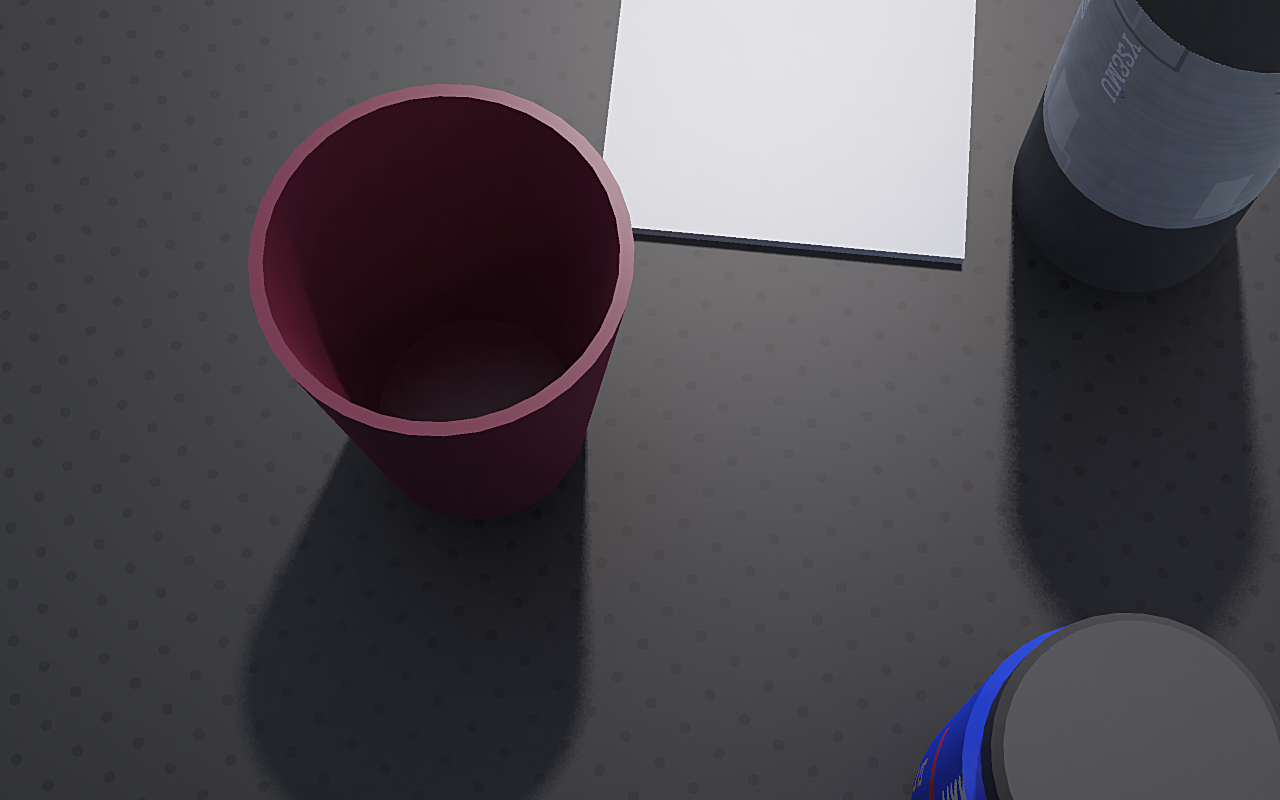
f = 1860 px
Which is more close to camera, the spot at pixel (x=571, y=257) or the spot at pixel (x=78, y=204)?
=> the spot at pixel (x=571, y=257)
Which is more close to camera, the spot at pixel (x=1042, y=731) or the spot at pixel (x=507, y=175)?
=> the spot at pixel (x=1042, y=731)
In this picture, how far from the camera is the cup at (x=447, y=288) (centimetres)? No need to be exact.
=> 47 cm
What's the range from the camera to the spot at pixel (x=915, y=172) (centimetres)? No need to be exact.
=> 50 cm
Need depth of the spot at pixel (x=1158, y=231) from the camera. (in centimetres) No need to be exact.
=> 46 cm
